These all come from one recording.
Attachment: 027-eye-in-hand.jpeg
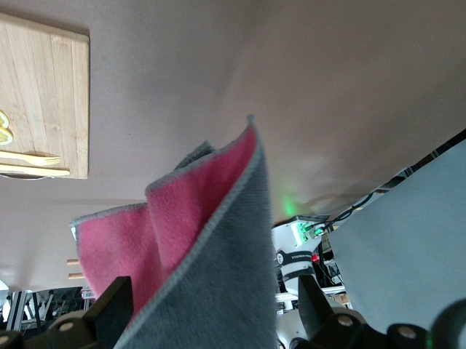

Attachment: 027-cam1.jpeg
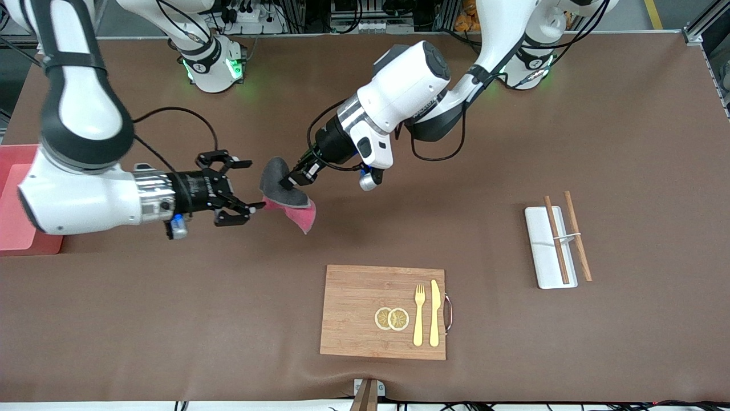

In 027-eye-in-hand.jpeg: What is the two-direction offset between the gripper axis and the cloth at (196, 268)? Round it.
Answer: 0.01 m to the left, 0.00 m up
